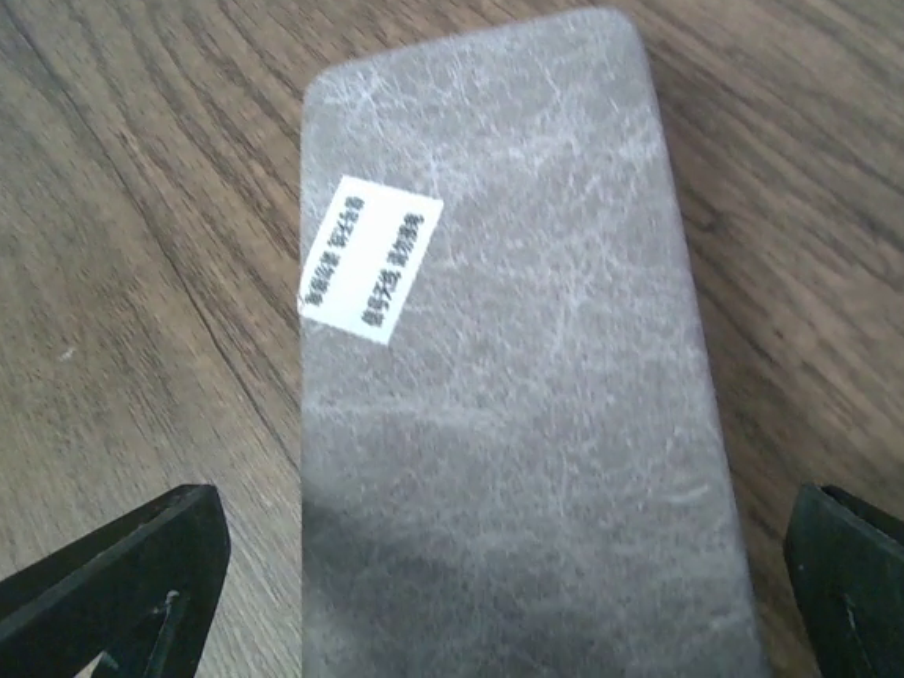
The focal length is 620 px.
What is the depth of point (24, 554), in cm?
13.9
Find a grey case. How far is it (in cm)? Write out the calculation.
Pixel: (516, 482)
Endpoints: (302, 346), (703, 342)
Size in the image = sqrt((703 - 302)**2 + (346 - 342)**2) = 401 px
Actual size ~ 6.3 cm
Depth = focal length * actual size / size in the image = 620 * 6.3 / 401 = 9.7 cm
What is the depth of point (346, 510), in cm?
9.2
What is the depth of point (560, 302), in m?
0.095
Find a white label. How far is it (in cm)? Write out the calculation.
Pixel: (376, 230)
Endpoints: (337, 327), (392, 189)
Size in the image = sqrt((392 - 337)**2 + (327 - 189)**2) = 149 px
Actual size ~ 2.6 cm
Depth = focal length * actual size / size in the image = 620 * 2.6 / 149 = 10.8 cm
